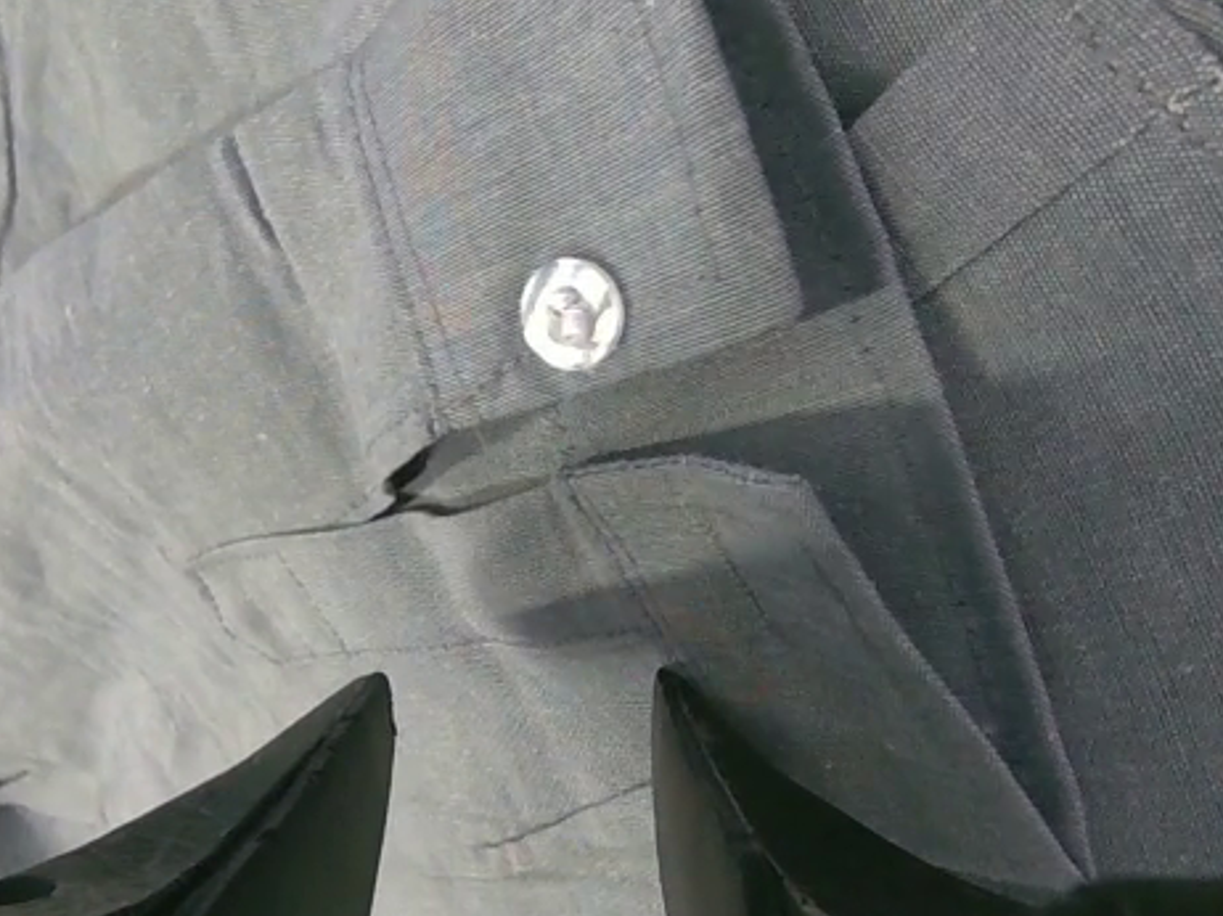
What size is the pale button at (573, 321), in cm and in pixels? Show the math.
True size ≈ 1.3 cm
Endpoints: (573, 258), (573, 371)
Size in pixels = 371 - 258 = 113 px
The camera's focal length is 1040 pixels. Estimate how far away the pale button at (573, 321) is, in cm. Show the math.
Distance from the camera = focal length * true size / size in pixels = 1040 * 1.3 / 113 = 12.0 cm
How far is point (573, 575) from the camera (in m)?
0.145
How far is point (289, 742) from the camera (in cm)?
11.6
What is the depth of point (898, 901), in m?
0.072
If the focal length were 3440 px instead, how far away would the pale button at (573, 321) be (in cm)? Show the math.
Distance from the camera = focal length * true size / size in pixels = 3440 * 1.3 / 113 = 39.6 cm
